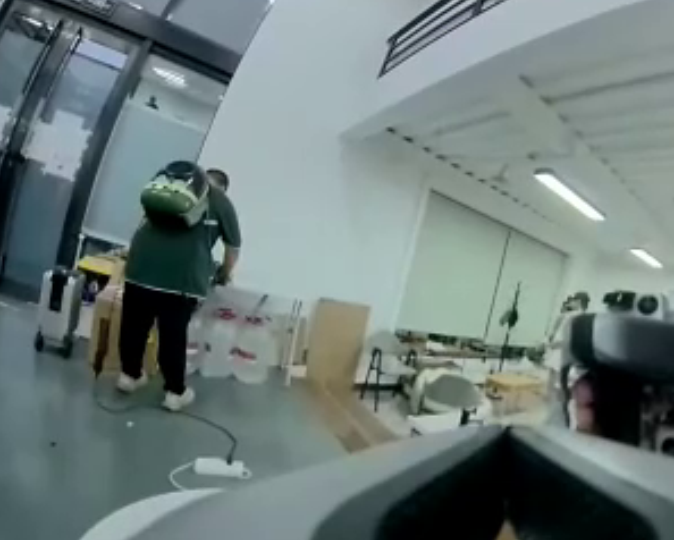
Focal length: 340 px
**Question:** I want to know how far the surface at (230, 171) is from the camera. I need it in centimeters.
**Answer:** 334.3 centimeters

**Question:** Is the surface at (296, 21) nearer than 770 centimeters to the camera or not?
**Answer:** yes

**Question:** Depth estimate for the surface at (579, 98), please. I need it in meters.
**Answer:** 1.757 meters

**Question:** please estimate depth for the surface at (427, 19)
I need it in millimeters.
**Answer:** 2994 millimeters

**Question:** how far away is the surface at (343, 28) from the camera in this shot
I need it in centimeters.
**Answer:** 343.5 centimeters

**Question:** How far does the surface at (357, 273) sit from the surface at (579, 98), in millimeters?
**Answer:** 2818 millimeters

